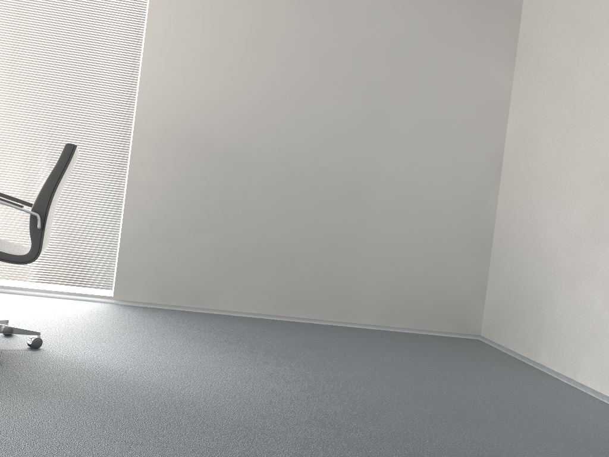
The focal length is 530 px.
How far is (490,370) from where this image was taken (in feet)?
11.3

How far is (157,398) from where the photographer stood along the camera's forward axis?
2.20m

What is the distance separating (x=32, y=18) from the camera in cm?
408

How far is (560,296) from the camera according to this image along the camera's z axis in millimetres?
3585

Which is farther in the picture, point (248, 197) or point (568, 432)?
point (248, 197)

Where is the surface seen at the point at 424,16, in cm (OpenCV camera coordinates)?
(102, -179, 445)

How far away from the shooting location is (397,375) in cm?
305

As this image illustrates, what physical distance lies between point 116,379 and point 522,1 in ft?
14.4

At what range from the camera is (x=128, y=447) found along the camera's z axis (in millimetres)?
1730

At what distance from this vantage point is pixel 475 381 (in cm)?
312

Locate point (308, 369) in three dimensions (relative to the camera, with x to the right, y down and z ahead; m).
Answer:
(0.02, 0.79, 2.94)

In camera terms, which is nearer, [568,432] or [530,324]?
[568,432]

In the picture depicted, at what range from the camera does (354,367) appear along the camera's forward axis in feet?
10.2

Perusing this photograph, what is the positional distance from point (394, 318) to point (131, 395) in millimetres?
2713

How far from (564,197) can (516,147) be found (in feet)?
2.78

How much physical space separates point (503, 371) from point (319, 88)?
2.56 meters

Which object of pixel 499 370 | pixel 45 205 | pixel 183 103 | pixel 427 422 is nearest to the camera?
pixel 427 422

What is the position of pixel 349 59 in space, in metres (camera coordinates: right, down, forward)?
(0.38, -1.40, 4.37)

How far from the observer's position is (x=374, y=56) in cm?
440

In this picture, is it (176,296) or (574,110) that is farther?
(176,296)

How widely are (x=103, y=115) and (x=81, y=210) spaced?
0.77m

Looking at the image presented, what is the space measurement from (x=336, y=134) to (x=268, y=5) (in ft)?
3.85

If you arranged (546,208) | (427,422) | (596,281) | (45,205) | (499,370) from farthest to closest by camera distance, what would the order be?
1. (546,208)
2. (499,370)
3. (596,281)
4. (45,205)
5. (427,422)
